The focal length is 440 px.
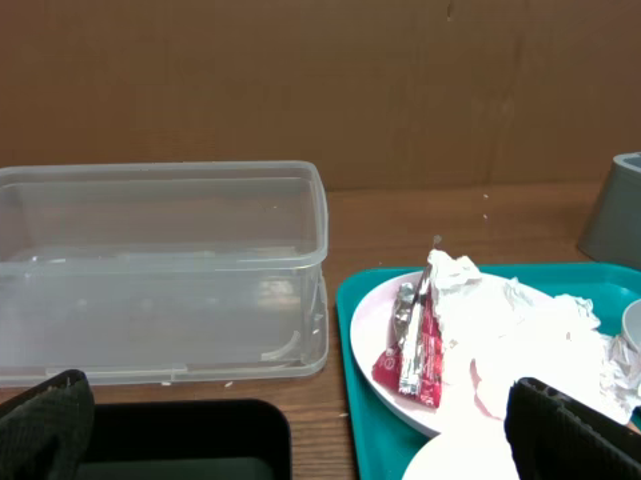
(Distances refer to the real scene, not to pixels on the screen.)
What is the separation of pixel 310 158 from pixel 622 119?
0.433m

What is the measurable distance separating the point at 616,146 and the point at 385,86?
1.152 feet

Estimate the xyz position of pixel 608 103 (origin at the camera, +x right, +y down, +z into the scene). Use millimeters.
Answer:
(386, -184, 595)

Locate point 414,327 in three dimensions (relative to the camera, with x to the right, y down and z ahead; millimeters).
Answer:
(65, 61, 306)

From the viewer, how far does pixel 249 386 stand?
0.312 meters

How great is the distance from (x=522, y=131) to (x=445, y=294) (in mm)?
388

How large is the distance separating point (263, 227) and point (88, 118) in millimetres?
293

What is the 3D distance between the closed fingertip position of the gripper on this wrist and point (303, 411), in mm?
216

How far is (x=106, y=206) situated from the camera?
1.406 ft

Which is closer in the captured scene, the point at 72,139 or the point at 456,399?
the point at 456,399

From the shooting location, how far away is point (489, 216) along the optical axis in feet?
1.800

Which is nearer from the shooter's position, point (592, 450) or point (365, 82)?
point (592, 450)

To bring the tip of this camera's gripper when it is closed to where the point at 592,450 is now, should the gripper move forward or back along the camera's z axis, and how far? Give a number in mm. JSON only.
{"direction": "back", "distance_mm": 24}

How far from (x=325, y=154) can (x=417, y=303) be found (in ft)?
1.076

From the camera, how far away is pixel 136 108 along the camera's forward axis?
1.769 feet

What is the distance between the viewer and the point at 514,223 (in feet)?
1.754

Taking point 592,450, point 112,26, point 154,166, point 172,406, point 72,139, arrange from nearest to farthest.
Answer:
1. point 592,450
2. point 172,406
3. point 154,166
4. point 112,26
5. point 72,139

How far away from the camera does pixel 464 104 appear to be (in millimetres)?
576

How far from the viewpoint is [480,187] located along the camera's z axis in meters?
0.636

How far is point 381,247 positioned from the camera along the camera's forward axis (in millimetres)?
482

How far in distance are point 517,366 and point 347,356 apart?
116mm

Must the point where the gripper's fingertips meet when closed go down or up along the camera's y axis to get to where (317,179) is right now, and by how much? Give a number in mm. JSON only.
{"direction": "up", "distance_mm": 86}

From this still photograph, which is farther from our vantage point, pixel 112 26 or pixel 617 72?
pixel 617 72

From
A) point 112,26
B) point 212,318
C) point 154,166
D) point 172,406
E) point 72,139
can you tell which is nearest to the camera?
point 172,406

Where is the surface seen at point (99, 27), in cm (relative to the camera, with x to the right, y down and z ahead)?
(-25.7, -24.8, 49.0)

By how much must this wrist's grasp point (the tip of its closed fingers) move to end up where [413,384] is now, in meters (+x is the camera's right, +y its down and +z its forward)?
(0.065, 0.060, 0.189)

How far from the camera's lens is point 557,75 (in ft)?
1.865
